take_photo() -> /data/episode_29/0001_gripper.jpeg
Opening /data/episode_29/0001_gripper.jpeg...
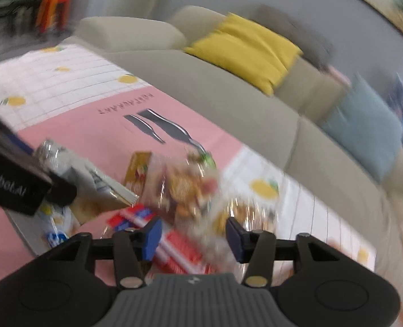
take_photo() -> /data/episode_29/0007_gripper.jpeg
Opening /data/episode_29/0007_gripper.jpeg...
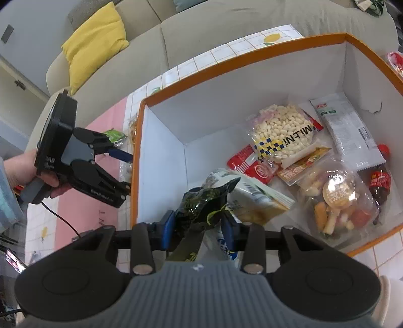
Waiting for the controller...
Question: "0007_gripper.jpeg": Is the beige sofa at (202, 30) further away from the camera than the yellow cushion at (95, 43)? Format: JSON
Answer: {"answer": false}

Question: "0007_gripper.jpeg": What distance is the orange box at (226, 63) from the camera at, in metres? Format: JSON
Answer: {"answer_m": 0.190}

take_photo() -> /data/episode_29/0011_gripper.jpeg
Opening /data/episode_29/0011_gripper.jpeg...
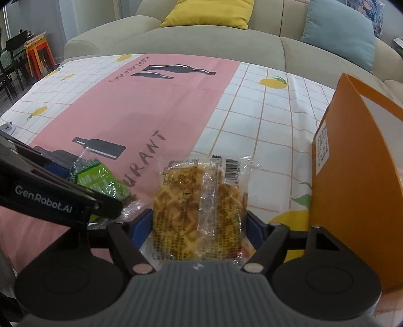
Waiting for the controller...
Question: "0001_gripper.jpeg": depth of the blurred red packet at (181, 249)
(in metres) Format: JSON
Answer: {"answer_m": 0.203}

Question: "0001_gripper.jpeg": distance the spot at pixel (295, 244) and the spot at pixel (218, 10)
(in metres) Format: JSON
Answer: {"answer_m": 1.569}

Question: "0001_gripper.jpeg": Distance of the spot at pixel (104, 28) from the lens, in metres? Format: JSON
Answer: {"answer_m": 0.687}

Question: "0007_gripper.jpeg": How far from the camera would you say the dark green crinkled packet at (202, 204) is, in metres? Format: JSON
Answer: {"answer_m": 0.125}

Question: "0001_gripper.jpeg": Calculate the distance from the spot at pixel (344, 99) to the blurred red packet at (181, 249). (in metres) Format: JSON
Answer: {"answer_m": 1.088}

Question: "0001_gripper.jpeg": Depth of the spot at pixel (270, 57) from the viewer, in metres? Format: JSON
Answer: {"answer_m": 0.882}

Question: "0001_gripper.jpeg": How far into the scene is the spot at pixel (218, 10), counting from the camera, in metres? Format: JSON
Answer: {"answer_m": 1.194}

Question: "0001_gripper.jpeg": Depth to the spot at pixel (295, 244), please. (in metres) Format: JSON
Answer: {"answer_m": 0.082}

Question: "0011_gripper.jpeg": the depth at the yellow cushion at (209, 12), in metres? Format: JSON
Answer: {"answer_m": 0.689}

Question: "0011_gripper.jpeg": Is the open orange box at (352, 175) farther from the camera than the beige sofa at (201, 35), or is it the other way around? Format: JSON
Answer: {"answer": "beige sofa"}

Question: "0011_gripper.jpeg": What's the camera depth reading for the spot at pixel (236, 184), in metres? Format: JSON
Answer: {"answer_m": 0.135}

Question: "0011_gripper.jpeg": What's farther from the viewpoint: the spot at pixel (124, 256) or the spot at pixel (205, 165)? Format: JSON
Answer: {"answer": "spot at pixel (205, 165)"}

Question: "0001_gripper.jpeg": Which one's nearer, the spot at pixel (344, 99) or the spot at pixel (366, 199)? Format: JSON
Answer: {"answer": "spot at pixel (366, 199)"}

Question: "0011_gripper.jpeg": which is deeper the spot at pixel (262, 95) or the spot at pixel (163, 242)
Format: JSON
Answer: {"answer": "spot at pixel (262, 95)"}

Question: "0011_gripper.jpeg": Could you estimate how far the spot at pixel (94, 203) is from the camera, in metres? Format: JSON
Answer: {"answer_m": 0.104}

